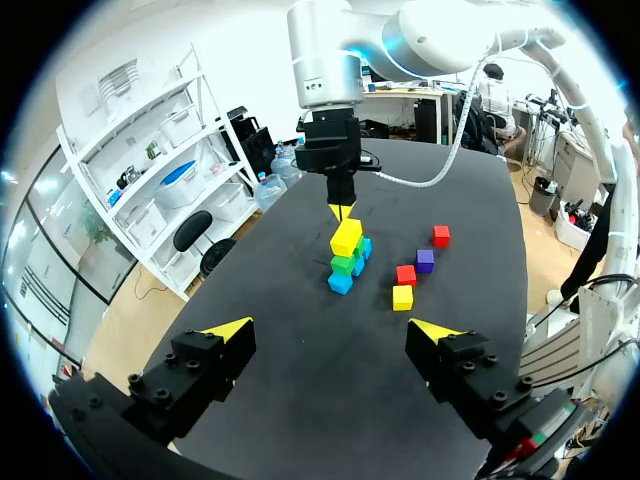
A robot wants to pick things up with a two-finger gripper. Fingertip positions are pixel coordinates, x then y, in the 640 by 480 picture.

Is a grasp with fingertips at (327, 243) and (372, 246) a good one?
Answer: Yes

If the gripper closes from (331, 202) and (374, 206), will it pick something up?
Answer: No

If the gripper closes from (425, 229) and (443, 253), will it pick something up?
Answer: Yes

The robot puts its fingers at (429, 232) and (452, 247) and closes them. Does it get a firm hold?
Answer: Yes

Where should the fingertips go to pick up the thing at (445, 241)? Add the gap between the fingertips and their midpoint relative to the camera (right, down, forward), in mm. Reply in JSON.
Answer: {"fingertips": [[427, 239], [451, 240]], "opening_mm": 53, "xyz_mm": [222, -10, 382]}

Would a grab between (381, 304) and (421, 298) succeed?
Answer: Yes

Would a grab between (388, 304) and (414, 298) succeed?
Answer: Yes

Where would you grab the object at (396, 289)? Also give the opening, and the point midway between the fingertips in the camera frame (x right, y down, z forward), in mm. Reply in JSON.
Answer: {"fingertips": [[386, 302], [416, 299]], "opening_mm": 52, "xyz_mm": [118, 92, 323]}

